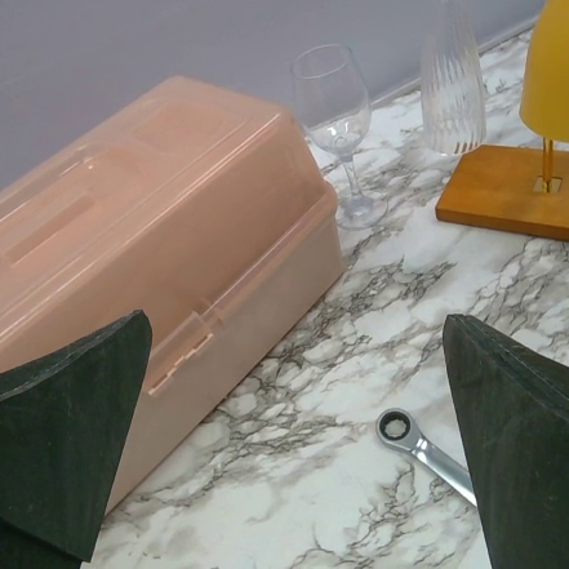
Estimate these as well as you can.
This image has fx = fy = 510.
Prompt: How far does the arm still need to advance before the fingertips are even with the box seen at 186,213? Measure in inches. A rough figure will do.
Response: 8 inches

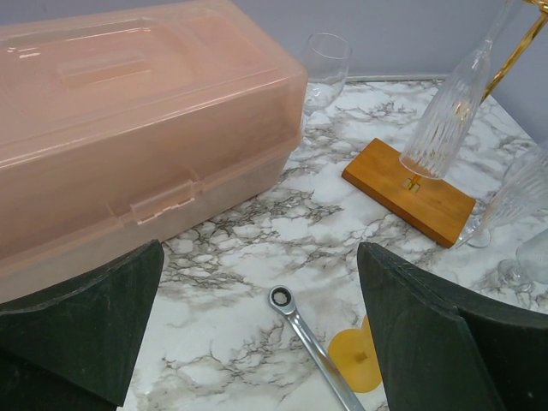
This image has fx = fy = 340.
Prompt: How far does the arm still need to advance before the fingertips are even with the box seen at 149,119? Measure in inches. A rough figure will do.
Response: 7 inches

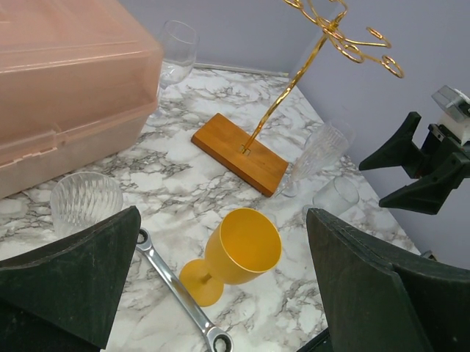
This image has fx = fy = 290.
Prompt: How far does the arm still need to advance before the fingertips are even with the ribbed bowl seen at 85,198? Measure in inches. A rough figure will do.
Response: 3 inches

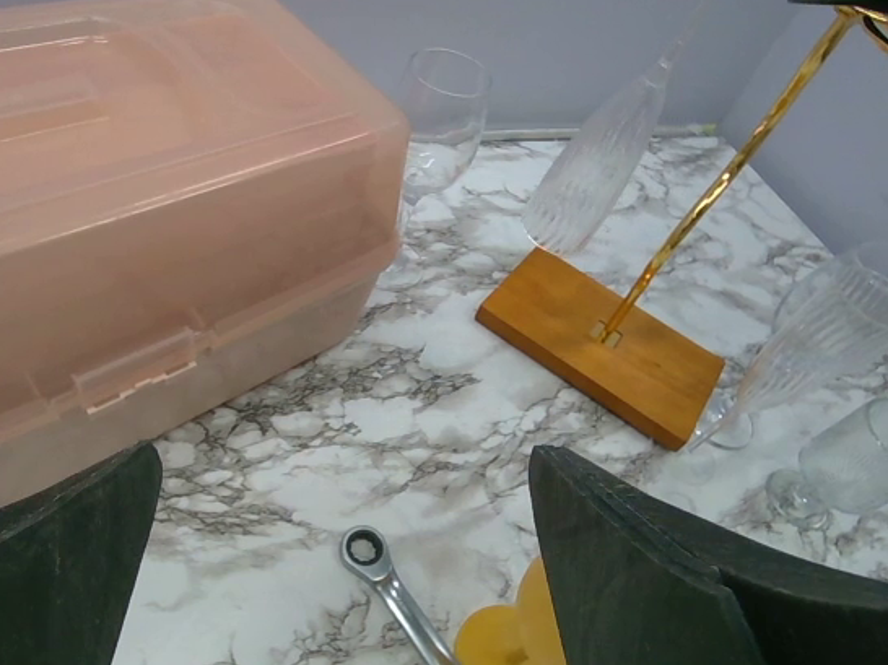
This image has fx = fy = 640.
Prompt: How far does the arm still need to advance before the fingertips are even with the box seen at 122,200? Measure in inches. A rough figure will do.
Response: 7 inches

